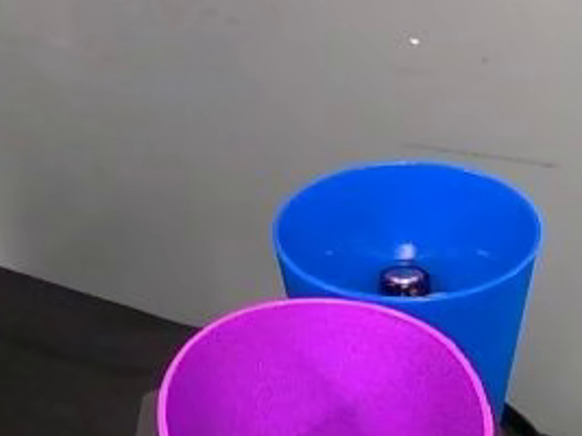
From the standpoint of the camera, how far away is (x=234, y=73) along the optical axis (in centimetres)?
72.4

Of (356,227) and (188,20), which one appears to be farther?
(188,20)

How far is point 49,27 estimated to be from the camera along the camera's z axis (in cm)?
79.3

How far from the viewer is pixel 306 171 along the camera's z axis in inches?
29.47

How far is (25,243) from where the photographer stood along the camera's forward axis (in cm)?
102.5

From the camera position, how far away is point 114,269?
3.168ft

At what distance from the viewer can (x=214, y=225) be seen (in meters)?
0.845

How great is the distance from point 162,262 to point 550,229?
417 mm

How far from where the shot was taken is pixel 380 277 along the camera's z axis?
23.9 centimetres

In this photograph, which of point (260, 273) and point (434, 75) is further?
point (260, 273)

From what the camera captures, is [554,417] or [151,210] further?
[151,210]

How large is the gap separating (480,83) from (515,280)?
44.6 centimetres

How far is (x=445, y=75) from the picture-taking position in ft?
2.080

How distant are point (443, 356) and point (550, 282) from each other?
59.5 cm

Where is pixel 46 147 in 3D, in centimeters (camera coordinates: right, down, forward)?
(-25.9, -7.5, 89.7)

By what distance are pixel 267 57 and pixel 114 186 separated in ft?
0.860

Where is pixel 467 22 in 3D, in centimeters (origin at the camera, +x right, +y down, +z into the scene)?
(12.5, -13.9, 60.4)

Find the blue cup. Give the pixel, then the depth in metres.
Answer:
(408, 251), 0.249 metres
